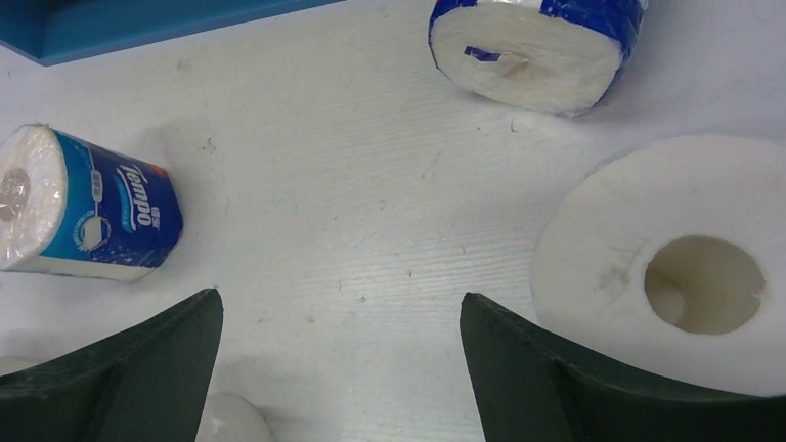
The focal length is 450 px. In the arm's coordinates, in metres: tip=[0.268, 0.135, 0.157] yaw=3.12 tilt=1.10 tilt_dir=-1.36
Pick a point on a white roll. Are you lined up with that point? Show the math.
White roll: at (76, 210)
Spot straight below the gripper: (443, 311)
Error right in the image: about -0.231 m
Error up in the image: about 0.069 m
Image right, in the arm's axes = (cos(yaw), sin(yaw)) = (cos(3.12), sin(3.12)) = (-1.000, 0.022)
Image up, in the arm's axes = (-sin(yaw), cos(yaw)) = (-0.022, -1.000)
Move = error right * image right + error up * image up = -0.231 * (-1.000, 0.022) + 0.069 * (-0.022, -1.000) = (0.229, -0.074) m
Goal = tip + move = (0.268, 0.135) + (0.229, -0.074) = (0.497, 0.061) m
Distance to move = sqrt(0.229^2 + (-0.074)^2) = 0.241 m
Lined up (within 0.02 m)? 0.241 >= 0.02, so no
